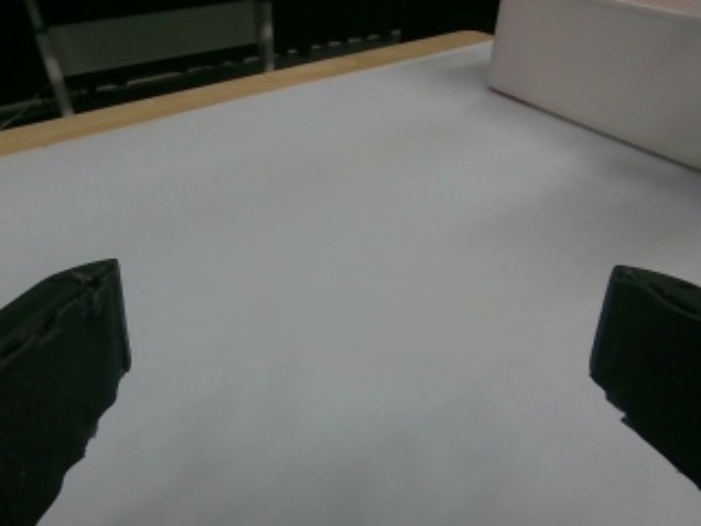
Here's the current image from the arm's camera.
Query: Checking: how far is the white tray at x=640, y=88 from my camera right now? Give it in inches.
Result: 14 inches
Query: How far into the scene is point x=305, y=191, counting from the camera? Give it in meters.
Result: 0.31 meters
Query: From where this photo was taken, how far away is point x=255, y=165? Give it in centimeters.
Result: 33 centimeters
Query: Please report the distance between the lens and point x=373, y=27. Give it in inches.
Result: 103 inches
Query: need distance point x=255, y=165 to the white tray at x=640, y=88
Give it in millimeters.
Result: 288 millimeters
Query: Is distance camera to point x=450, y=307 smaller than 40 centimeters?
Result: yes
